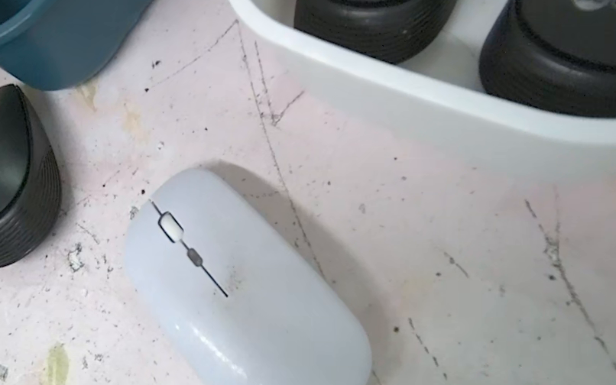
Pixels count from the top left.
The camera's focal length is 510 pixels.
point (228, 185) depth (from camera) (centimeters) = 22.8
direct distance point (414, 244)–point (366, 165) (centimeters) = 3.4
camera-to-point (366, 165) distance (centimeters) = 22.1
